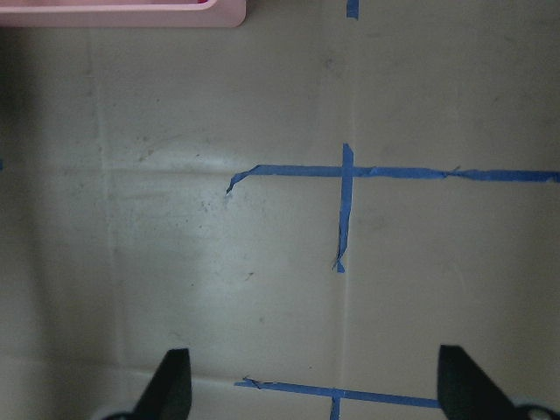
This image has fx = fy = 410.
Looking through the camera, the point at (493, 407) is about 0.109m away.
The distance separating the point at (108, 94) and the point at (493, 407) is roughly 0.412m.
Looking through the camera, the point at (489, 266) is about 0.384m away.
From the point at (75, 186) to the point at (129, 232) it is 0.075m.
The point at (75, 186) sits 0.435m from the camera.
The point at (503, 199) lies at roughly 0.369m from the camera.
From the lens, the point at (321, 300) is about 0.418m away.
